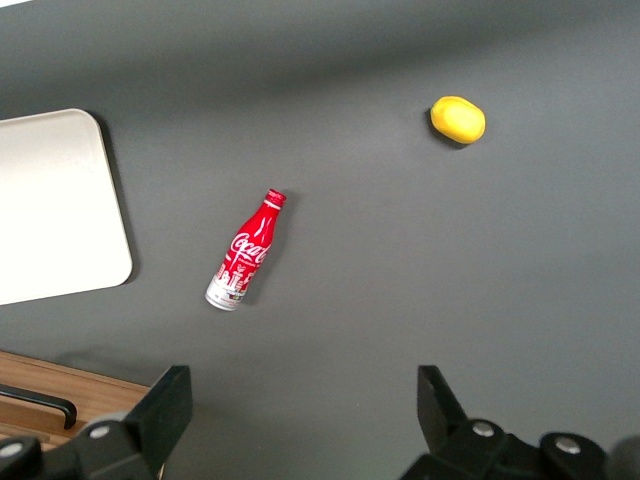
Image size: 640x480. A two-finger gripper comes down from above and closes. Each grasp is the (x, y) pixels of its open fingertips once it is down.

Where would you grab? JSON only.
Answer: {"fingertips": [[442, 143], [468, 98]]}

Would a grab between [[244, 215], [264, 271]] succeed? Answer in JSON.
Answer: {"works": true}

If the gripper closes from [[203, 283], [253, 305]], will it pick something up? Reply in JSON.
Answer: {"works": false, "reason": "off_balance"}

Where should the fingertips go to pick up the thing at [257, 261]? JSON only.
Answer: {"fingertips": [[228, 237], [271, 260]]}

